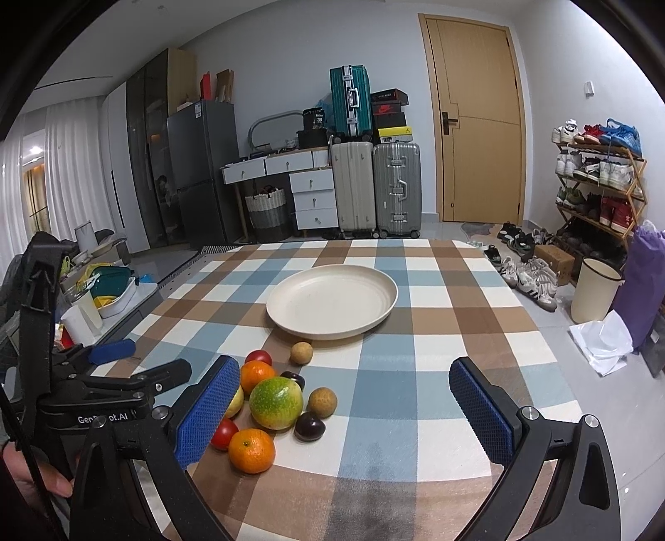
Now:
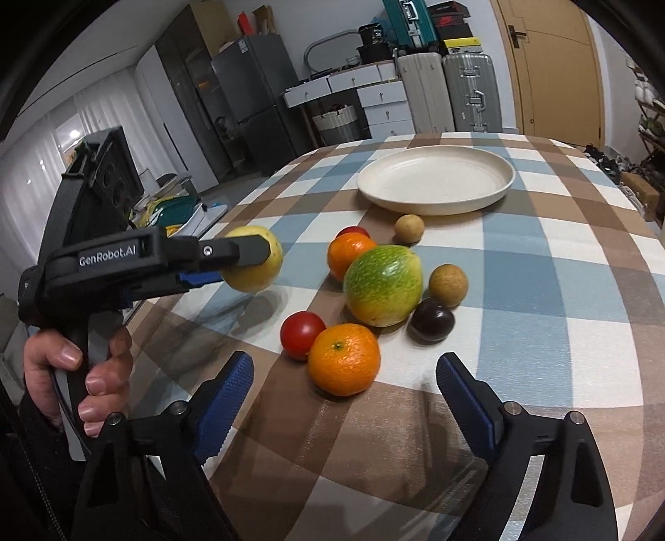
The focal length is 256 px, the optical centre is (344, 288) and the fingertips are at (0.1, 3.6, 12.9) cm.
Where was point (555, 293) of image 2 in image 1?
[412, 401]
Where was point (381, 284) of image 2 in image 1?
[272, 406]
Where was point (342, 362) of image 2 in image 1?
[249, 454]
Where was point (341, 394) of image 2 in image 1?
[251, 472]
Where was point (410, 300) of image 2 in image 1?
[292, 415]
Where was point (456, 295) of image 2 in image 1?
[326, 410]
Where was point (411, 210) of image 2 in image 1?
[305, 336]
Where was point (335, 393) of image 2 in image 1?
[247, 471]
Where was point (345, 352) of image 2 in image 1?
[251, 447]
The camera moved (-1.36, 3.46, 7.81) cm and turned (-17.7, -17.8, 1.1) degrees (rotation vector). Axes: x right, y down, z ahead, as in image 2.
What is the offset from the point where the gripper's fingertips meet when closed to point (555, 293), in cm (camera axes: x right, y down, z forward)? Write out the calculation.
Same point in image 1: (412, 401)
Lens distortion: too large to triangulate
Depth ≈ 13.2 cm
Right of the camera ≈ 14.5 cm
Down from the camera ≈ 0.3 cm
Offset = (right, down, depth) − fingertips = (14.5, 0.3, 13.2) − (0.1, 3.6, 12.9) = (14.4, -3.3, 0.3) cm
Would closing now pinch that exact spot? no
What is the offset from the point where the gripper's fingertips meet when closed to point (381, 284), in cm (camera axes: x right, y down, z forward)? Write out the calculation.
Same point in image 1: (272, 406)
Lens distortion: too large to triangulate
Depth ≈ 13.3 cm
Right of the camera = (x − centre x) × depth / focal length = (381 − 344) × 13.3 / 256 = 1.9 cm
Down from the camera = (y − centre y) × depth / focal length = (284 − 288) × 13.3 / 256 = -0.2 cm
Offset = (right, down, depth) − fingertips = (1.9, -0.2, 13.3) − (0.1, 3.6, 12.9) = (1.8, -3.8, 0.4) cm
Would closing now pinch that exact spot? no
